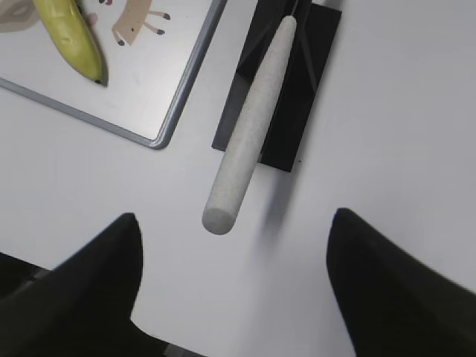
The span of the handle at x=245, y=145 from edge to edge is 18mm.
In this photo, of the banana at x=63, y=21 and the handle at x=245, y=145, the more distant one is the banana.
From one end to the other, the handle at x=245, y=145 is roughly 131mm.
